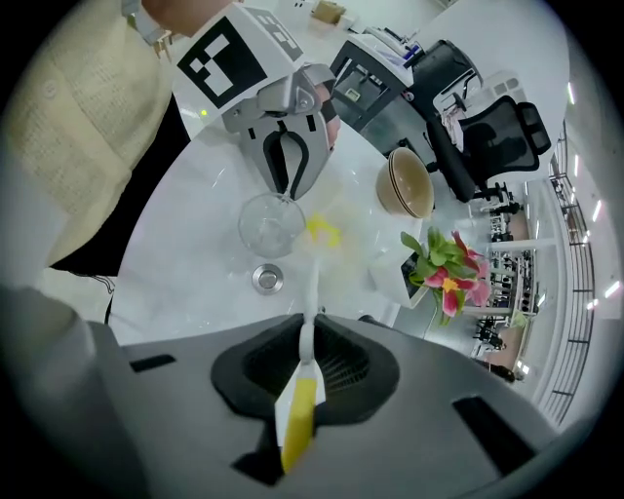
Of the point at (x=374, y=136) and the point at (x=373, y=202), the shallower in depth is the point at (x=373, y=202).
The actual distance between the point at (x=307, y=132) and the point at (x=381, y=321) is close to 28.3 cm.
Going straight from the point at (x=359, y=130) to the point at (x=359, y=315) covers 116.8 cm.
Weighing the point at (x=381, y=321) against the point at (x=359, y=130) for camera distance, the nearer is the point at (x=381, y=321).
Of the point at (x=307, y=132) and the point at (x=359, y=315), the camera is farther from the point at (x=359, y=315).
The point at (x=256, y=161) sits 15.0 cm from the camera.
